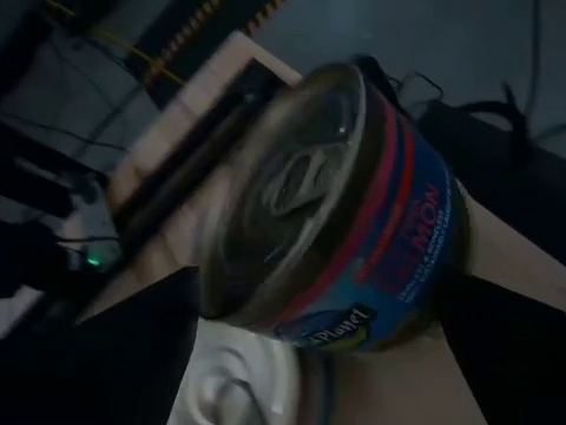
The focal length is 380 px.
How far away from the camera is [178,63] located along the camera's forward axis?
2.036m

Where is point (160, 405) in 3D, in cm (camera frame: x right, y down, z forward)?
(-2.5, 4.0, 7.9)

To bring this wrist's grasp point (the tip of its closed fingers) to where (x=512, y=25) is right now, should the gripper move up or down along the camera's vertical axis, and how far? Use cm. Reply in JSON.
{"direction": "up", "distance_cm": 61.7}

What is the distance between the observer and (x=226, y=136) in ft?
1.621

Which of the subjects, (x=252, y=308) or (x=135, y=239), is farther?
(x=135, y=239)

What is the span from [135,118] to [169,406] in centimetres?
214.5

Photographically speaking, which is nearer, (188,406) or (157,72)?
(188,406)

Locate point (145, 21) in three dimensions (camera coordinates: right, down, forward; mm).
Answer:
(-872, -1208, 2425)

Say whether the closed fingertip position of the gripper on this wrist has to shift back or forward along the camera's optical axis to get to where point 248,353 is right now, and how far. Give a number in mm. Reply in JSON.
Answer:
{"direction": "forward", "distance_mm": 53}

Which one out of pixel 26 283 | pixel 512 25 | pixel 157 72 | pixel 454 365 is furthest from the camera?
pixel 157 72

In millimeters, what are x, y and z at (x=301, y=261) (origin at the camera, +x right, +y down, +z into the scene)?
(4, 12, 91)

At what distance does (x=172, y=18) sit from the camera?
2270mm

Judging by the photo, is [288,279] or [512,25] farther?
[512,25]

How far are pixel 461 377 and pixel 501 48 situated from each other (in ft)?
4.125

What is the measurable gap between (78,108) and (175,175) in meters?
2.273

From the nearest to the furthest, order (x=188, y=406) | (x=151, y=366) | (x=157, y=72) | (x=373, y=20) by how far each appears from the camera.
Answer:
(x=151, y=366)
(x=188, y=406)
(x=373, y=20)
(x=157, y=72)

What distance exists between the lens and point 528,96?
1.108 m

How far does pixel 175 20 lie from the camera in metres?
2.241

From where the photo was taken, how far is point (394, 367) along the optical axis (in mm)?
304

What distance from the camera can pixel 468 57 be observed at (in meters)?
1.250

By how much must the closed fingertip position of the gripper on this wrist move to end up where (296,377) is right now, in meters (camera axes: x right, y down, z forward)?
(-0.006, 0.044, 0.037)

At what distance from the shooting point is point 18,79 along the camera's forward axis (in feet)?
2.396

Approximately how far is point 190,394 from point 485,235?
228mm

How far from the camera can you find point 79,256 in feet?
1.629

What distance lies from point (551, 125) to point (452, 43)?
0.456 m

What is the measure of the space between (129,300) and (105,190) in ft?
1.842

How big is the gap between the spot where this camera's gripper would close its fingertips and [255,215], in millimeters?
27
